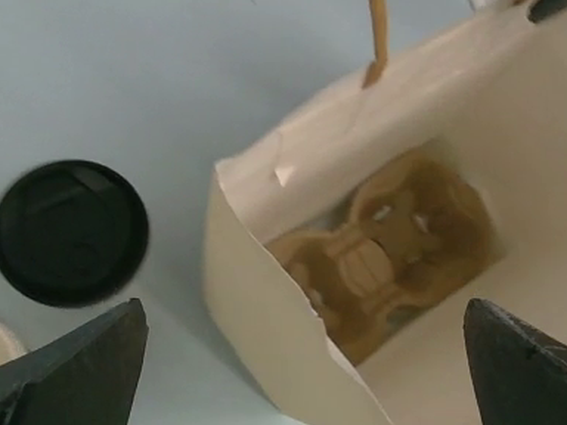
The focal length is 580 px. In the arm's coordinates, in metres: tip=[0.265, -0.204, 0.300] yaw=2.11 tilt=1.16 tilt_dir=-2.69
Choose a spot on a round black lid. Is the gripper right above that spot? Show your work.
Round black lid: pixel (70, 226)
Where the gripper would land: (241, 363)
Gap right in the image: about -0.103 m
Gap up in the image: about 0.071 m
Image right, in the arm's axes = (cos(yaw), sin(yaw)) = (cos(2.11), sin(2.11)) = (-0.513, 0.858)
Image up, in the arm's axes = (-sin(yaw), cos(yaw)) = (-0.858, -0.513)
Move = gap right * image right + gap up * image up = -0.103 * (-0.513, 0.858) + 0.071 * (-0.858, -0.513) = (-0.008, -0.125) m
Target = tip + move = (0.265, -0.204) + (-0.008, -0.125) = (0.257, -0.329) m
Distance to move = sqrt((-0.008)^2 + (-0.125)^2) = 0.125 m
Lined up (within 0.02 m)? 0.125 >= 0.02, so no
